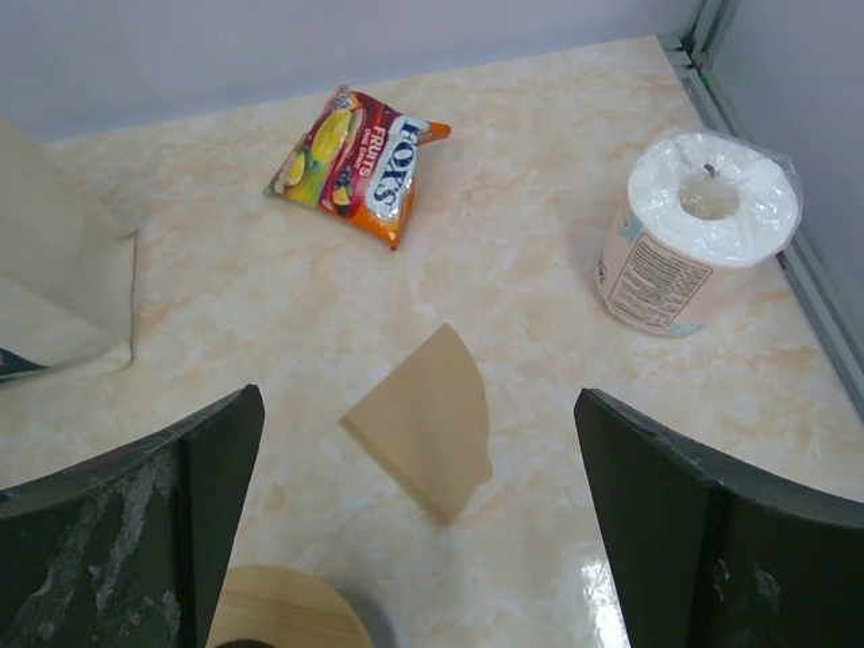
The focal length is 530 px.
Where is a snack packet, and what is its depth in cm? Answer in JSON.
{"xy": [348, 169], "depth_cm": 46.7}
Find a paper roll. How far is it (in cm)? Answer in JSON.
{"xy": [712, 208], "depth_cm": 34.0}
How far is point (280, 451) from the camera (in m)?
0.41
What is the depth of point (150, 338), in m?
0.46
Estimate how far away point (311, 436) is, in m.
0.41
